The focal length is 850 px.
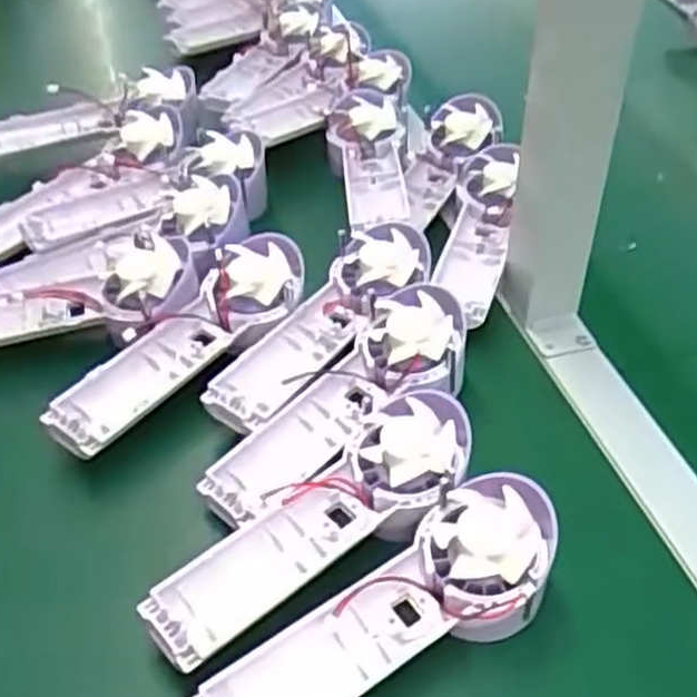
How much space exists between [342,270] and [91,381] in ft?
0.550

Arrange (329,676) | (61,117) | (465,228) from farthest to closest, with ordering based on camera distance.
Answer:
(61,117)
(465,228)
(329,676)

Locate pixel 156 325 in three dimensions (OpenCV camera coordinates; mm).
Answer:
(-112, -13, 511)

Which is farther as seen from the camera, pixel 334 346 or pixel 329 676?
pixel 334 346

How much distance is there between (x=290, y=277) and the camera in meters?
0.534

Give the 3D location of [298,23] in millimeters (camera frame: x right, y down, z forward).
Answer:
(-46, -309, 817)

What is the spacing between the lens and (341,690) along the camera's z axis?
1.168 ft

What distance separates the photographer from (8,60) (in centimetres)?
102.7

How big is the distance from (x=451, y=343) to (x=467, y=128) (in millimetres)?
247

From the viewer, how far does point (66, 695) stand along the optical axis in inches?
15.99

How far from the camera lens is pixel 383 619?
384 millimetres

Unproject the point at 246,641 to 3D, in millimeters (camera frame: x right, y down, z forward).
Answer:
(-43, 127, 374)

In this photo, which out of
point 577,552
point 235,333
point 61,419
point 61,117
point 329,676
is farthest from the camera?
point 61,117

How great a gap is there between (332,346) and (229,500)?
0.388 ft

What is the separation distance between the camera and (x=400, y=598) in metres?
0.388

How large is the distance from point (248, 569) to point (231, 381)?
120 mm

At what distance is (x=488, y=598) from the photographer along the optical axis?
0.379m

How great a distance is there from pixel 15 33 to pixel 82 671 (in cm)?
81.1

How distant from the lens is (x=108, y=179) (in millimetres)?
637

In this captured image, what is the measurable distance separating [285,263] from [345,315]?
0.162ft

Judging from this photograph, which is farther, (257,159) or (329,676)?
(257,159)

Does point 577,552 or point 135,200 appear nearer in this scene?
point 577,552

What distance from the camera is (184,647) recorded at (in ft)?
1.215
